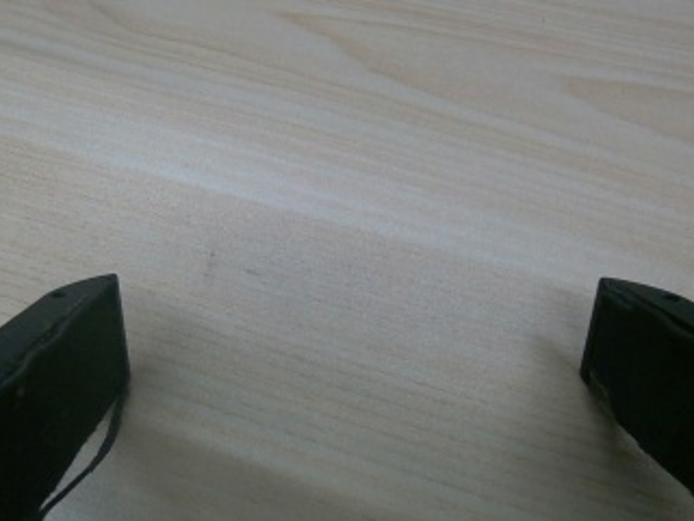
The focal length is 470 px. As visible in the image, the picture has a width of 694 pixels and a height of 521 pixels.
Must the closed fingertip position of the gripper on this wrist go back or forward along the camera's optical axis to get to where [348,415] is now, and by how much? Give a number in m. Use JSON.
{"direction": "back", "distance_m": 0.020}

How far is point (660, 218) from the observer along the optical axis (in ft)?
0.389

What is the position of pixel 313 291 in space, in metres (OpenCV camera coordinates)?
(-0.008, 0.007, 0.104)

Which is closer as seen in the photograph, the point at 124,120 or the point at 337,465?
the point at 337,465

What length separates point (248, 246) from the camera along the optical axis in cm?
10.8

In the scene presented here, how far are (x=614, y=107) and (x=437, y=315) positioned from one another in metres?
0.083

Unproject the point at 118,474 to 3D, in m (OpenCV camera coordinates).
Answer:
(-0.043, 0.040, 0.085)

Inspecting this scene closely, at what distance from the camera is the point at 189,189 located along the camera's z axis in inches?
4.49

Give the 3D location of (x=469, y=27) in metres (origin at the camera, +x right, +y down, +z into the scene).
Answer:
(0.037, -0.072, 0.148)

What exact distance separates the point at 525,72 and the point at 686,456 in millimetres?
108

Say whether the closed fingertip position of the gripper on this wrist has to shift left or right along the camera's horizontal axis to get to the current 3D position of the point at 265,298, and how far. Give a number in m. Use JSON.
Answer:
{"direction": "left", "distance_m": 0.018}

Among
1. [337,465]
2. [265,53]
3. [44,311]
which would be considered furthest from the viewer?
[265,53]

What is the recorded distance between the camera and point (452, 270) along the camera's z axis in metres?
0.109

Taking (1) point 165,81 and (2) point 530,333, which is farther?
(1) point 165,81

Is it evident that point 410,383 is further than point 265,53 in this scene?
No

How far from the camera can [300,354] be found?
0.319 ft

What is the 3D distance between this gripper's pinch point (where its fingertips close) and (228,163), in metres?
0.044

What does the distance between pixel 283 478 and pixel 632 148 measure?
4.66 inches

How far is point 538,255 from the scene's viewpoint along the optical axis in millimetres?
112

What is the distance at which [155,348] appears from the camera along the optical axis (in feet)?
0.314

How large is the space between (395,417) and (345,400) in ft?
0.033

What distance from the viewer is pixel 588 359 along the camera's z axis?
0.094 metres

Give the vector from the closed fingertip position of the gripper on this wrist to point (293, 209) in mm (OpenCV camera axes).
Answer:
(-13, -19, 1)

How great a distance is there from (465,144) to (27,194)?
11.2 cm

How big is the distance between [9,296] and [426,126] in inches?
4.29

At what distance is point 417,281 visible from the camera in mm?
107

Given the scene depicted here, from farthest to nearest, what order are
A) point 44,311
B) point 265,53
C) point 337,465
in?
point 265,53, point 337,465, point 44,311
